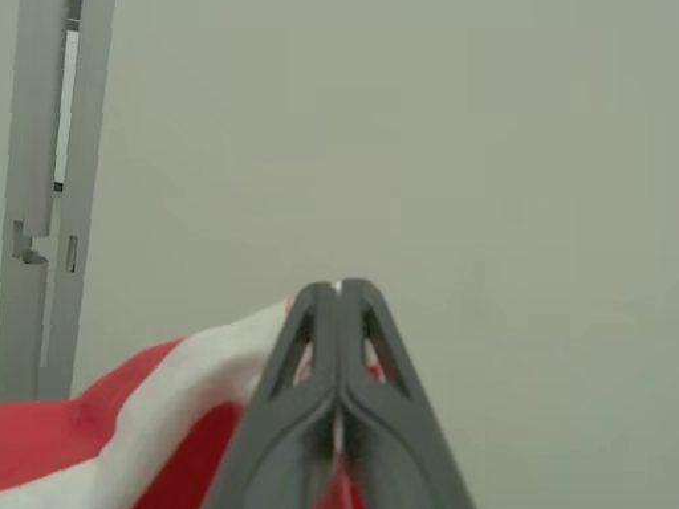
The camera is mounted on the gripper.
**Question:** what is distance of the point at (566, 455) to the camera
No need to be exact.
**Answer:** ~0.58 metres

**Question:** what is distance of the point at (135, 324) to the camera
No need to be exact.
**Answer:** ~0.60 metres

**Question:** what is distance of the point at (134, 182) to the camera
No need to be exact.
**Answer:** ~0.57 metres

